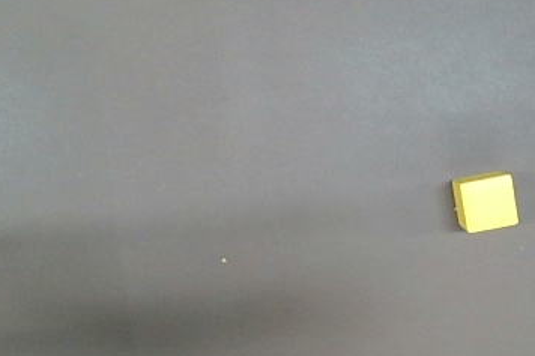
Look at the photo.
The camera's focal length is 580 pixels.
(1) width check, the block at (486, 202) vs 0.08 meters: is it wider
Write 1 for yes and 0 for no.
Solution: 0
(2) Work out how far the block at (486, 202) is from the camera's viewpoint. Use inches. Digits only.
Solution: 21.4
